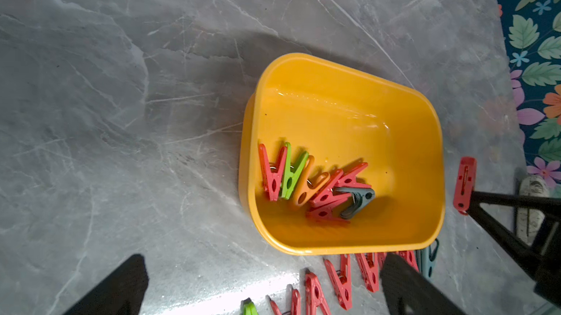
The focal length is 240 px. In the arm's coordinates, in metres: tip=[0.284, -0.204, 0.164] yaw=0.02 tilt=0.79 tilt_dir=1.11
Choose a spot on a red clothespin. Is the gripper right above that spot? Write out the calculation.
Red clothespin: at (339, 279)
Going straight down, the gripper lands at: (201, 218)
Offset right in the picture ≈ 0.160 m
Offset up in the picture ≈ -0.071 m
Picture right, in the arm's axes = (cos(yaw), sin(yaw)) = (cos(0.02), sin(0.02)) = (1.000, 0.020)
Picture up, in the arm's axes = (-sin(yaw), cos(yaw)) = (-0.020, 1.000)
Move = offset right × picture right + offset up × picture up = 0.160 × (1.000, 0.020) + (-0.071) × (-0.020, 1.000) = (0.161, -0.068) m
Target = tip + move = (0.284, -0.204) + (0.161, -0.068) = (0.445, -0.272) m
Distance to move = √(0.161² + (-0.068)²) = 0.175 m
Lined up (within 0.02 m)? 0.175 ≥ 0.02, so no
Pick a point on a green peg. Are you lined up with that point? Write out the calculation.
Green peg: at (291, 176)
Going straight down, the gripper lands at: (201, 218)
Offset right in the picture ≈ 0.089 m
Offset up in the picture ≈ 0.036 m
Picture right, in the arm's axes = (cos(yaw), sin(yaw)) = (cos(0.02), sin(0.02)) = (1.000, 0.020)
Picture up, in the arm's axes = (-sin(yaw), cos(yaw)) = (-0.020, 1.000)
Move = offset right × picture right + offset up × picture up = 0.089 × (1.000, 0.020) + 0.036 × (-0.020, 1.000) = (0.088, 0.038) m
Target = tip + move = (0.284, -0.204) + (0.088, 0.038) = (0.372, -0.166) m
Distance to move = √(0.088² + 0.038²) = 0.096 m
Lined up (within 0.02 m)? 0.096 ≥ 0.02, so no
